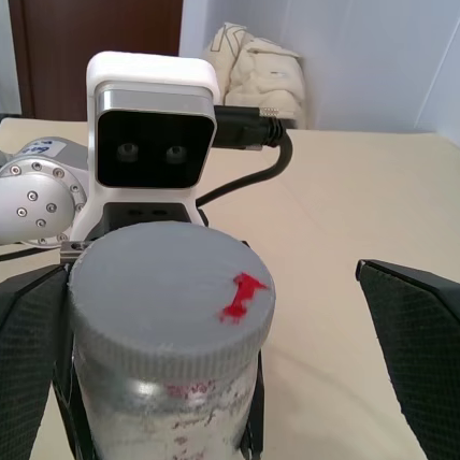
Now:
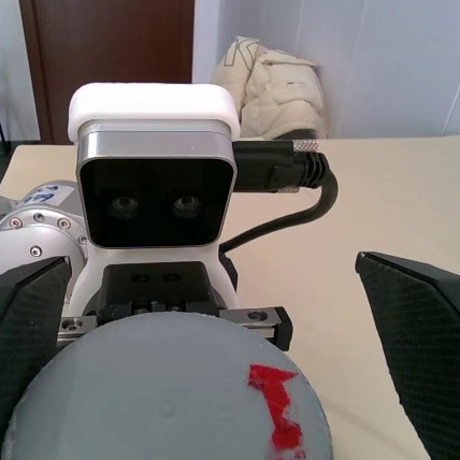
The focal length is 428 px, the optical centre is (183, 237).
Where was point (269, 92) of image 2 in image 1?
[253, 81]
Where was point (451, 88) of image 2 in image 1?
[423, 88]
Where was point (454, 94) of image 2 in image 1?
[425, 93]
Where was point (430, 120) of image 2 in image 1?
[402, 117]
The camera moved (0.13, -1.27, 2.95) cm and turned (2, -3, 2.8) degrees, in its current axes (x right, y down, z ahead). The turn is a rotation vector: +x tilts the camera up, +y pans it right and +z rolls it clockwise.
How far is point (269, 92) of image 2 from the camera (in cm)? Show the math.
Same point in image 1: (253, 81)
Lens distortion: small
Without the rotation = (253, 81) rotated by (-2, 3, -2.8) degrees = (268, 93)
Shift in x = 268 - 269 = -1 px, too small to triangulate
Depth by eye ≈ 125.2 cm
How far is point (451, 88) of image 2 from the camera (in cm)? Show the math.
Same point in image 1: (423, 88)
Lens distortion: small
Without the rotation = (423, 88) rotated by (-2, 3, -2.8) degrees = (443, 88)
Shift in x = 443 - 451 = -8 px, too small to triangulate
Depth by eye ≈ 80.8 cm
